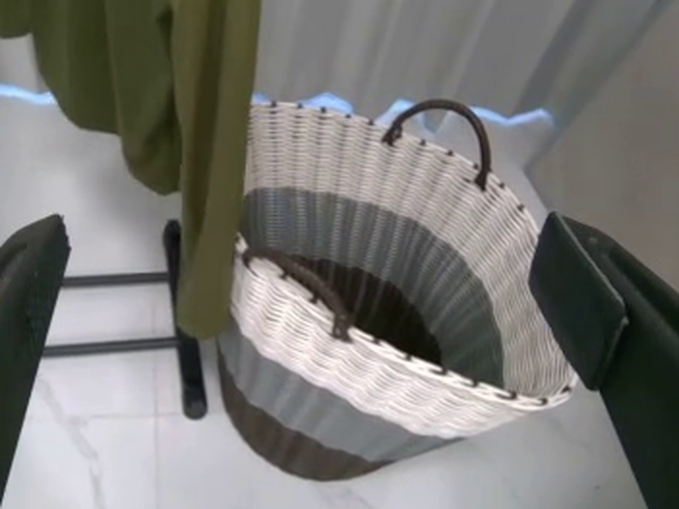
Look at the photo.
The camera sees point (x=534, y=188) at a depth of 166 centimetres.
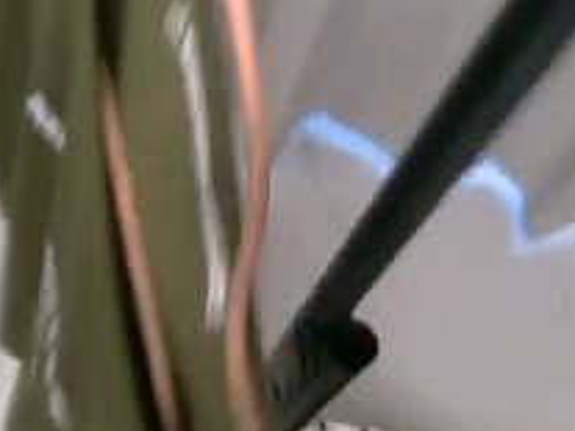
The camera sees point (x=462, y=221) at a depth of 140 centimetres.
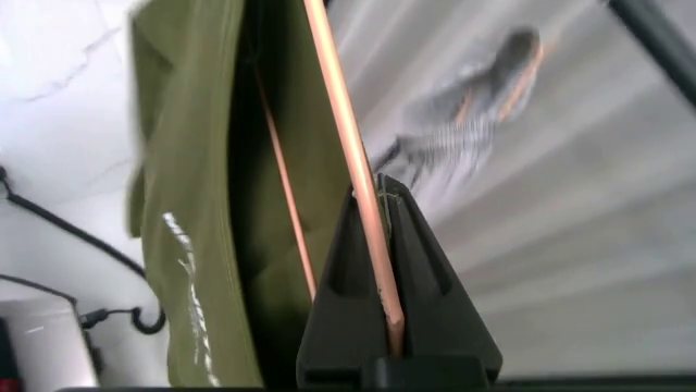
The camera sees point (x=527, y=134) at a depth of 103 centimetres.
